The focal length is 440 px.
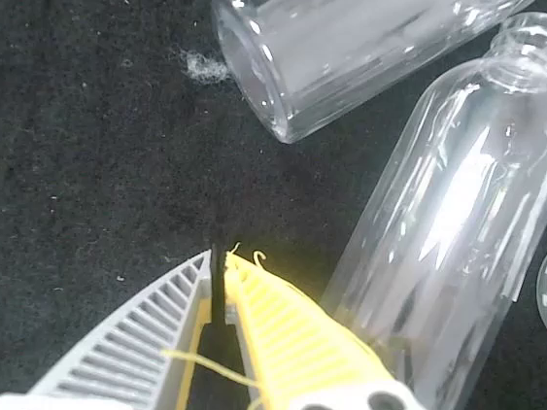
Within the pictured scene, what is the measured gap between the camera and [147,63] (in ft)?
0.492

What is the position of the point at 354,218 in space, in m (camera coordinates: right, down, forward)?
(0.027, 0.004, 0.150)

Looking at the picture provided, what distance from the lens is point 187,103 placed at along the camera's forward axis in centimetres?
15.0

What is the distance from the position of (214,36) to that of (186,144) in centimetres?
3.9

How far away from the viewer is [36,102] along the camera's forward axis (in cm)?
14.7

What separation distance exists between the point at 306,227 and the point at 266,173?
0.023m

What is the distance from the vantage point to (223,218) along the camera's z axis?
149 mm

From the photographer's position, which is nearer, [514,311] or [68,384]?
[68,384]

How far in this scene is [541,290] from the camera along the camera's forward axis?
0.501 feet

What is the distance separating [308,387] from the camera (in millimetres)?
82

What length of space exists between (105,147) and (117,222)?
0.026 m

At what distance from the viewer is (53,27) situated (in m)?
0.149

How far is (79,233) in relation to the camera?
147 mm

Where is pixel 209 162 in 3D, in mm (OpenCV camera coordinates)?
(-22, -14, 150)

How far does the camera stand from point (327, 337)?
0.094 m

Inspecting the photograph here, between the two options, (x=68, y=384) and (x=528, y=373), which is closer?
(x=68, y=384)

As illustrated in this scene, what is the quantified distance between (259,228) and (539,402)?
0.360 feet

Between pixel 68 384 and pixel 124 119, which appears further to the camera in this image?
pixel 124 119

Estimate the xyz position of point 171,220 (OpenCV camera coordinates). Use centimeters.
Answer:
(-3.5, 0.5, 14.9)
